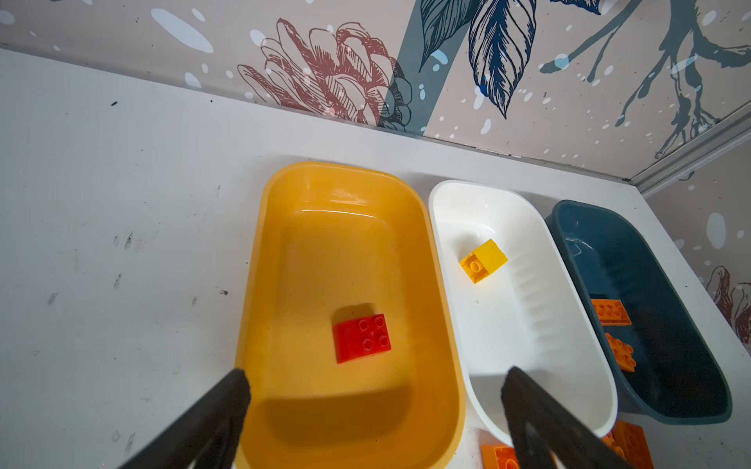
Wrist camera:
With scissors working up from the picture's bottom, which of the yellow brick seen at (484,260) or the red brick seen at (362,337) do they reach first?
The red brick.
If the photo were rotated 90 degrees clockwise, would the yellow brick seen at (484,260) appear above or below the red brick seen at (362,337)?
Below.
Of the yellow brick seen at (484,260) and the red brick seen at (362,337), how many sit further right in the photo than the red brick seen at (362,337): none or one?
One.
